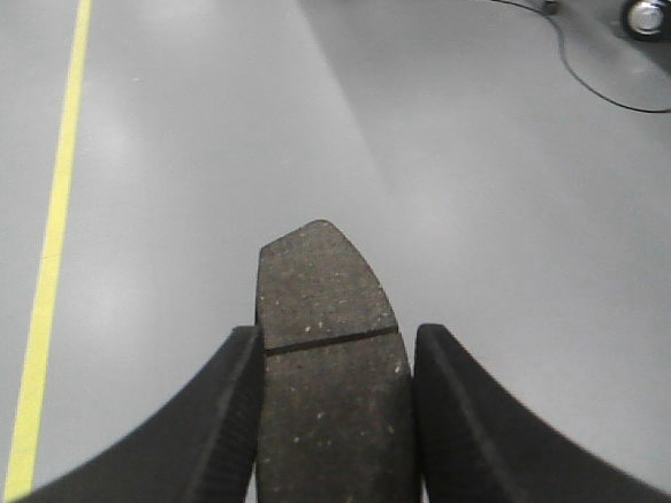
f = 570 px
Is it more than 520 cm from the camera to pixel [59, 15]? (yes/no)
No.
